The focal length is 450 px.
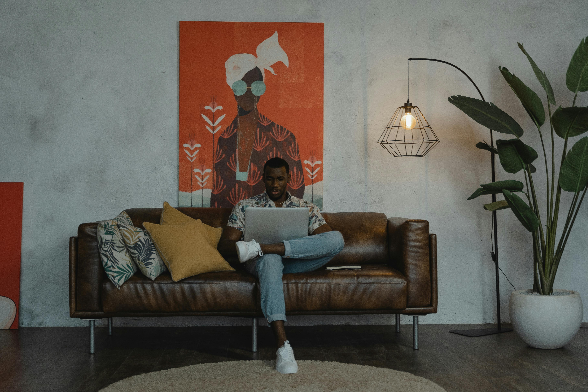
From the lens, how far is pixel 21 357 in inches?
94.8

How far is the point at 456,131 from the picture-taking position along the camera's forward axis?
10.9 ft

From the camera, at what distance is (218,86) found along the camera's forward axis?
10.6ft

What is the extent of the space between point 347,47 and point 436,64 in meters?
0.67

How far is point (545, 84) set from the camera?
2.80 metres

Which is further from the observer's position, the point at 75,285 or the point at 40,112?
the point at 40,112

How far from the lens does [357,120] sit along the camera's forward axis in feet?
10.8

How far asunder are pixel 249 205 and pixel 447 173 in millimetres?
1487

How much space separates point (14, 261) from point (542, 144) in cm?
364

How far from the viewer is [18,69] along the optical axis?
3.17 m

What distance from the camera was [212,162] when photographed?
3227mm

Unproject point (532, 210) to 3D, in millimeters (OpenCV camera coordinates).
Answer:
(1440, 90, 2719)

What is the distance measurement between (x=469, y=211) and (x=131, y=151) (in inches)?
97.6

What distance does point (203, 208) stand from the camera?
3064mm

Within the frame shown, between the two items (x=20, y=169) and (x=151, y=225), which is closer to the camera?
(x=151, y=225)

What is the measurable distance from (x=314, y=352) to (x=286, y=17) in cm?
230

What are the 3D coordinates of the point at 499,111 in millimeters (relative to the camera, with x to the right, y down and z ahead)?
(1262, -521, 2768)

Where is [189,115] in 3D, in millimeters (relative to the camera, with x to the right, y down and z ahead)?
(-745, -577, 3219)

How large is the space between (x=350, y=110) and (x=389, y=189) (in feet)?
2.11

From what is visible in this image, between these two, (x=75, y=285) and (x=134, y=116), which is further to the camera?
(x=134, y=116)

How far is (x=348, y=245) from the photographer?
2930mm
